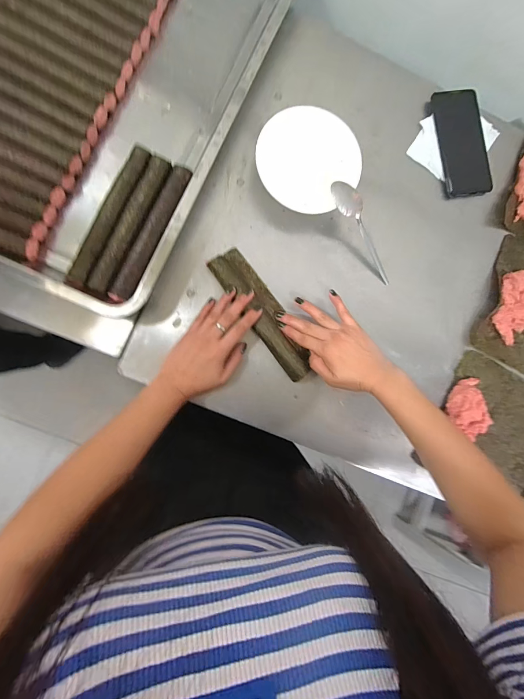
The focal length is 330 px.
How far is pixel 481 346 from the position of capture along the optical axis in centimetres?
51.5

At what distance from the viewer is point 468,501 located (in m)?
0.35

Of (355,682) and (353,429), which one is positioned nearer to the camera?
(355,682)

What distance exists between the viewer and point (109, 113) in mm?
432

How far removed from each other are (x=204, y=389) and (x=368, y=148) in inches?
17.25

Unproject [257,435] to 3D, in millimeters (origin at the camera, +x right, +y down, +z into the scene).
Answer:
(-7, 146, 602)

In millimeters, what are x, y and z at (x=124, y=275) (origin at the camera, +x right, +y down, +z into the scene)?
(-178, -99, 431)

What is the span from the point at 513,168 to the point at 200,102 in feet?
1.66

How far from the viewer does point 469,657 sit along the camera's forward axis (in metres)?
0.18

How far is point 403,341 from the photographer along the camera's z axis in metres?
0.51

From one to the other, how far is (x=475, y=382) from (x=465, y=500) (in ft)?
0.72

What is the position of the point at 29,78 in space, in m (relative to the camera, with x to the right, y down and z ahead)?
(-0.299, -0.349, 0.404)

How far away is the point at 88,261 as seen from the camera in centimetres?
42.6

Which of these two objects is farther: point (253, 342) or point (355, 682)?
point (253, 342)

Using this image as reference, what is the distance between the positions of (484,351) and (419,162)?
0.31m

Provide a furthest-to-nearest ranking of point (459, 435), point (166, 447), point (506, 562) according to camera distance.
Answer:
point (166, 447) > point (459, 435) > point (506, 562)

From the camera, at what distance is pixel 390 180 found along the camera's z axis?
0.49 meters

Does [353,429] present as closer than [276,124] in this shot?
No

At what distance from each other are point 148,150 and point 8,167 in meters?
0.17

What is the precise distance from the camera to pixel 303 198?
0.44 meters

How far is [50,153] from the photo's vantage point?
1.358ft

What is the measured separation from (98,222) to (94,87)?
0.601 ft

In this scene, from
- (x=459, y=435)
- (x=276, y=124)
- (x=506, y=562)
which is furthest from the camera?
(x=276, y=124)
